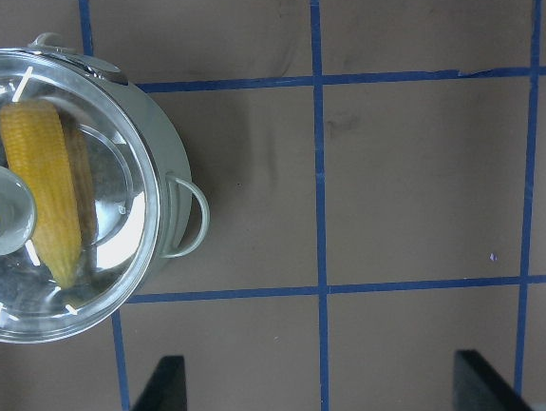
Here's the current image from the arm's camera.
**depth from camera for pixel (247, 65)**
18.4 in

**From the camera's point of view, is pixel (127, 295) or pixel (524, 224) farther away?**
pixel (524, 224)

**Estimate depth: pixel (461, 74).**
18.3 in

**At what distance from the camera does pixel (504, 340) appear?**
20.7 in

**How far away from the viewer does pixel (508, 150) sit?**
18.9 in

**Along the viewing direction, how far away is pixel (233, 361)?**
21.0 in

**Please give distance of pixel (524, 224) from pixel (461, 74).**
7.3 in

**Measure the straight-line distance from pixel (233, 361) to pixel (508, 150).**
15.8 in

